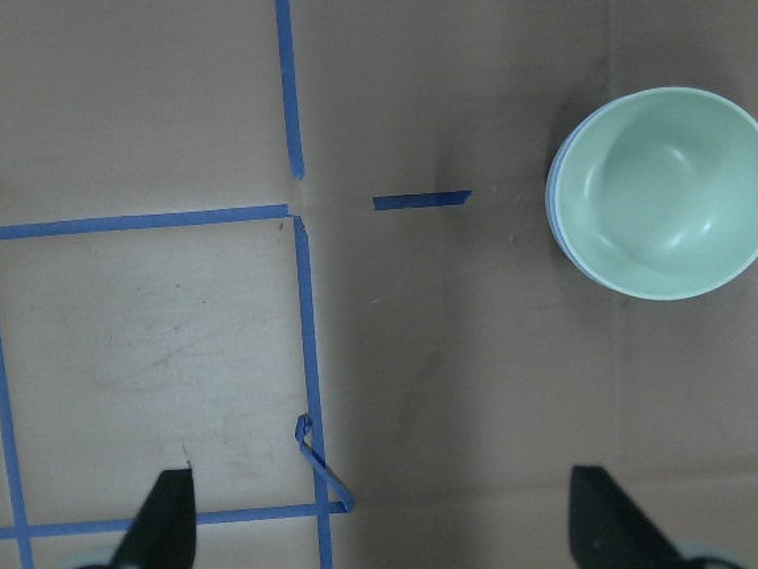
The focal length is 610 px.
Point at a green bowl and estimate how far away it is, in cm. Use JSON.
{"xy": [654, 181], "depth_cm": 44.9}
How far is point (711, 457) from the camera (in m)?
0.488
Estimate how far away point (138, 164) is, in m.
0.455
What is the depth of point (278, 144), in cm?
45.4
